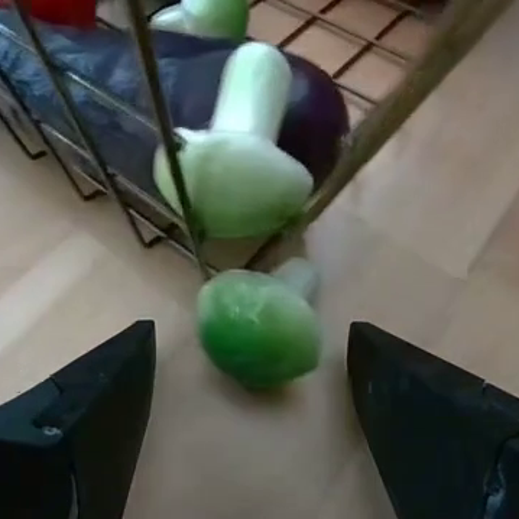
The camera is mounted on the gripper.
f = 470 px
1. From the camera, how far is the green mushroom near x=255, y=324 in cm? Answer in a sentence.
The distance from the camera to the green mushroom near x=255, y=324 is 9.2 cm.
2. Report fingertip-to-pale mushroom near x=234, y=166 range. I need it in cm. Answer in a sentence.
From the fingertips, the distance to the pale mushroom near x=234, y=166 comes to 4.5 cm.
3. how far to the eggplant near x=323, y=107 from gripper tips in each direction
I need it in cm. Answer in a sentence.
In the end effector's own frame, reaching the eggplant near x=323, y=107 takes a move of 1.3 cm right, 5.3 cm up and 0.4 cm forward.
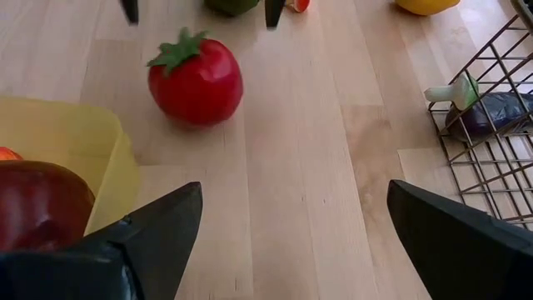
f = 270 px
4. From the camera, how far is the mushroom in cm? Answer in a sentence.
The distance from the camera to the mushroom is 22.4 cm.
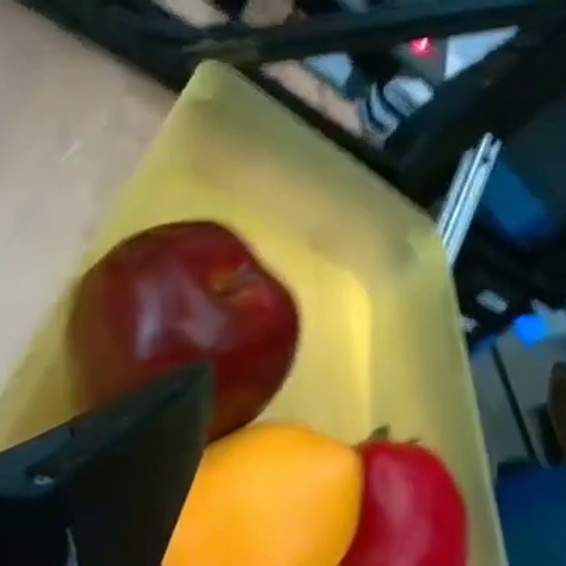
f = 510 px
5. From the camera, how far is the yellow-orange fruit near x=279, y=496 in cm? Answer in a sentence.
The distance from the camera to the yellow-orange fruit near x=279, y=496 is 15.0 cm.
